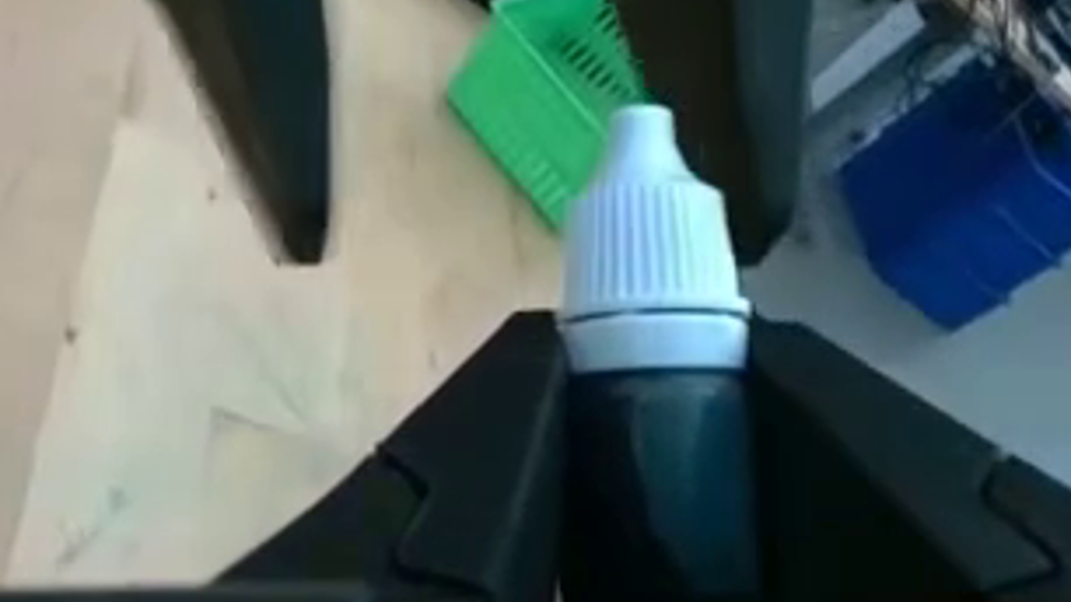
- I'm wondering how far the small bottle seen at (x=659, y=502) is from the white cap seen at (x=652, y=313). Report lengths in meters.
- ~0.016 m
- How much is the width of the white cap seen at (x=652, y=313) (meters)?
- ~0.015 m
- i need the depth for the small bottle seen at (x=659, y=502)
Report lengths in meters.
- ~0.091 m
